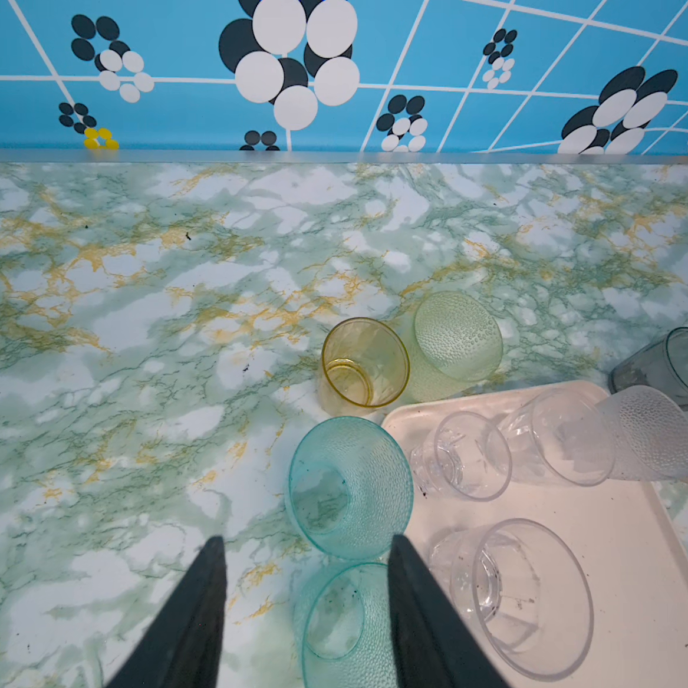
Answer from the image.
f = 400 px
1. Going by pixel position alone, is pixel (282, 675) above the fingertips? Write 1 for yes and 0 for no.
0
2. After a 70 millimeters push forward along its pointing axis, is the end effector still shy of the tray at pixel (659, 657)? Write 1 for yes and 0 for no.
1
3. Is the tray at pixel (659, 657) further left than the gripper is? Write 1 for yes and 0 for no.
0
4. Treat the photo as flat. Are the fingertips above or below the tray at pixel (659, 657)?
above
